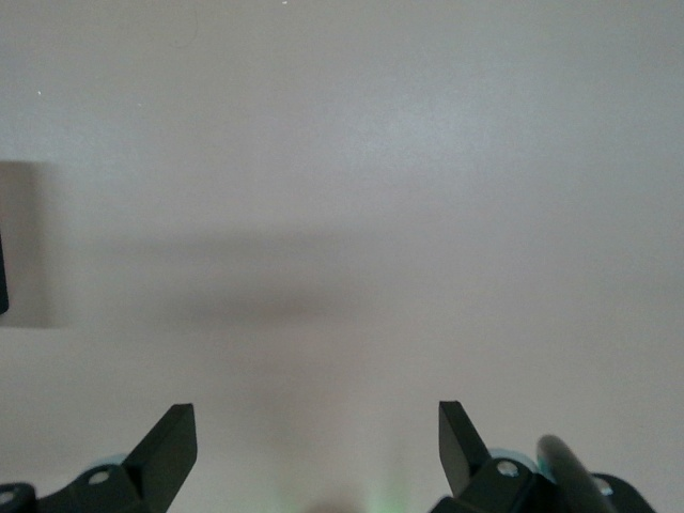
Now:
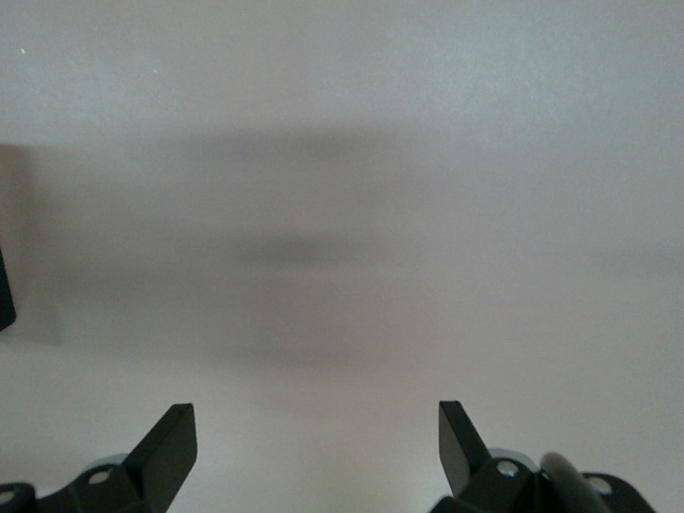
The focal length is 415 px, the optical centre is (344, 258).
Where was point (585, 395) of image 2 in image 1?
[470, 328]
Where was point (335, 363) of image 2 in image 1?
[281, 321]
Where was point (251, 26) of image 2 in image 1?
[210, 71]
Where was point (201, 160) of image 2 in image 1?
[174, 166]
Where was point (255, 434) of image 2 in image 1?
[219, 395]
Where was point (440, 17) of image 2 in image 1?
[336, 64]
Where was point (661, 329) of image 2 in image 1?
[512, 269]
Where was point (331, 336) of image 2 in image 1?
[277, 298]
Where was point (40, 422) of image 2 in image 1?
[22, 409]
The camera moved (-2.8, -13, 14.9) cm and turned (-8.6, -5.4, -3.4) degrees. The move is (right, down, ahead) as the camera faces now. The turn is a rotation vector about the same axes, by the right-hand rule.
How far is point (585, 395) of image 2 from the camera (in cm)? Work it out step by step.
In image 1: (470, 328)
Lens distortion: small
Corrected for the turn = (470, 328) rotated by (8.6, 5.4, 3.4) degrees = (509, 275)
Parallax in y = 275 − 395 = -120 px
Pixels from centre = 275 − 258 = 17 px
Depth = (focal length × move down − pixels from centre × move ahead) / parallax = (415 × (-13) − 17 × 14.9) / (-120) = (-5395 − 253.3) / (-120) = -5648.3 / (-120) = 47.1 cm
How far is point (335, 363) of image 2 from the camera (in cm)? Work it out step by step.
In image 1: (281, 321)
Lens distortion: small
Corrected for the turn = (281, 321) rotated by (8.6, 5.4, 3.4) degrees = (319, 255)
Parallax in y = 255 − 363 = -108 px
Pixels from centre = 255 − 258 = -3 px
Depth = (focal length × move down − pixels from centre × move ahead) / parallax = (415 × (-13) − (-3) × 14.9) / (-108) = (-5395 − (-44.7)) / (-108) = -5350.3 / (-108) = 49.5 cm
